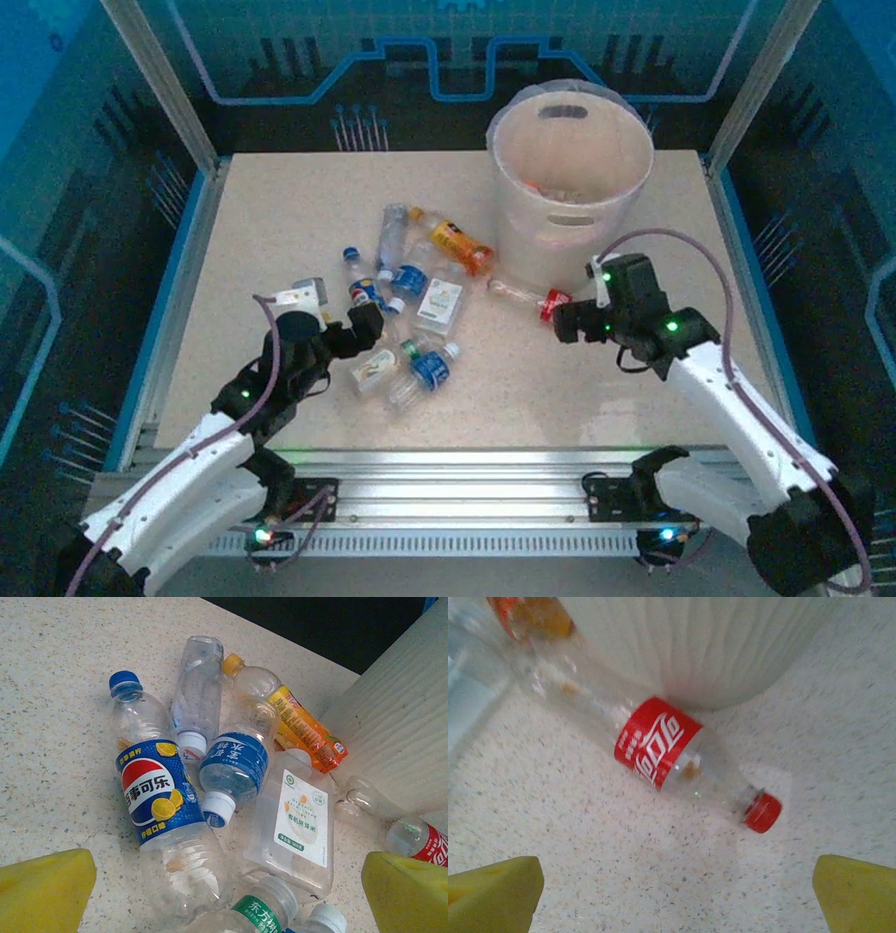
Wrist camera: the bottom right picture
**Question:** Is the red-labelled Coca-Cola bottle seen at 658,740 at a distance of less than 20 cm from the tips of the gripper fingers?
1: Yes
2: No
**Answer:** 1: Yes

